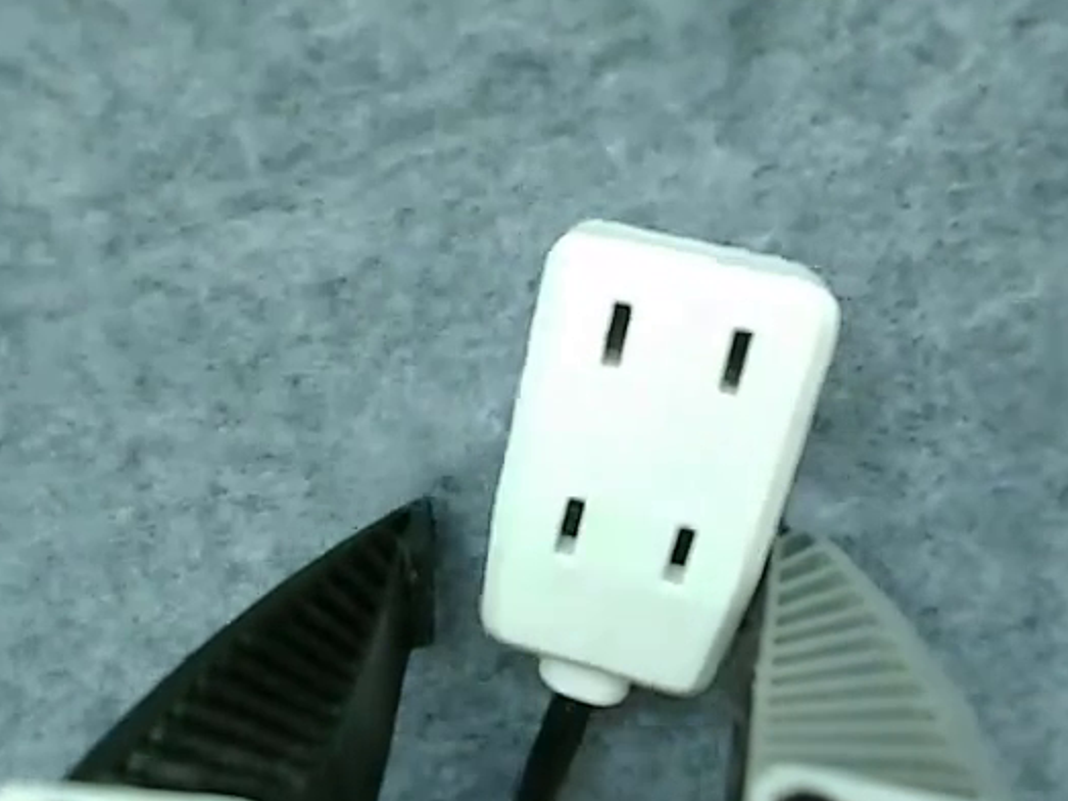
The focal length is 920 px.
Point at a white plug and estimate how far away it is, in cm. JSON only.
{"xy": [681, 352], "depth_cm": 9.8}
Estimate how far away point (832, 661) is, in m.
0.093
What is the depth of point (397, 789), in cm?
13.5
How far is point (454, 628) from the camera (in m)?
0.126
